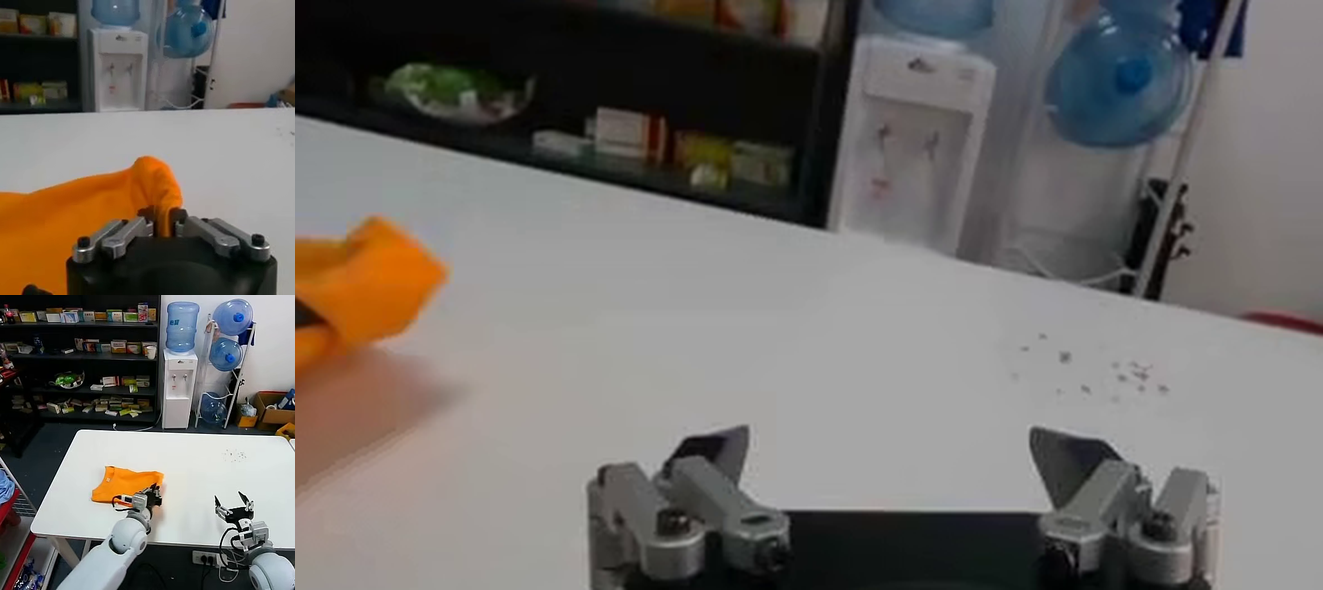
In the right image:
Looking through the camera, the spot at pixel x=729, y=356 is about 46.6cm away.
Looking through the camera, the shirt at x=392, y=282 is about 35.8cm away.
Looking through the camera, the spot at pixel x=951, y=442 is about 41.5cm away.
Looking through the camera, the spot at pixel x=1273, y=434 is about 46.7cm away.
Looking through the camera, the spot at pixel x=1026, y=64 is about 174.2cm away.
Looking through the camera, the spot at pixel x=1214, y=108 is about 170.0cm away.
